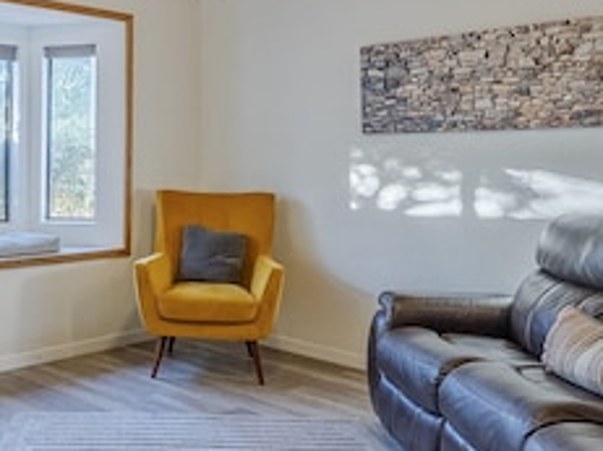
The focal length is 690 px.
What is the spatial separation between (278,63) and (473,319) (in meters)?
2.10

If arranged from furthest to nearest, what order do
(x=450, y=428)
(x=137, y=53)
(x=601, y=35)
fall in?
(x=137, y=53) → (x=601, y=35) → (x=450, y=428)

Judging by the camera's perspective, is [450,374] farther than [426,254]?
No

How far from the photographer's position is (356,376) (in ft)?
14.3

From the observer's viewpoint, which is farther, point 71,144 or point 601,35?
point 71,144

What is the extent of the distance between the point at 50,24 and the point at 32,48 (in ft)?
0.77

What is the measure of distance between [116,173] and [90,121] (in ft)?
1.63

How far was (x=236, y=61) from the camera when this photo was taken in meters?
4.87

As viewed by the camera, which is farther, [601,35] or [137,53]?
[137,53]

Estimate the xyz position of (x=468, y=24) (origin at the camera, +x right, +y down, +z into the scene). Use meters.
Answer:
(0.84, -1.11, 4.03)

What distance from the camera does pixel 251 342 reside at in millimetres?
4040

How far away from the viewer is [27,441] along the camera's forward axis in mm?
2929

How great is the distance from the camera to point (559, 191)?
152 inches

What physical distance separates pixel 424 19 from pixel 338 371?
2.10 meters

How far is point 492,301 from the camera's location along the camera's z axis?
356cm

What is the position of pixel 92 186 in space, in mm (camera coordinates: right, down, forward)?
(-1497, -272, 4758)

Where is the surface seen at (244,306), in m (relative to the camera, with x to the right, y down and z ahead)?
(-0.35, 0.43, 3.91)

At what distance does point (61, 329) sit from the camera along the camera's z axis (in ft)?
13.8

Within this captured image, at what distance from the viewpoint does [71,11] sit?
13.5 ft

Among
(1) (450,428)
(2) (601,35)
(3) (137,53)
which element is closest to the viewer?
(1) (450,428)

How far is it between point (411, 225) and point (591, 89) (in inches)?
44.5

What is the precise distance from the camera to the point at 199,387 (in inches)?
152

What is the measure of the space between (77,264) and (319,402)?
1.66m
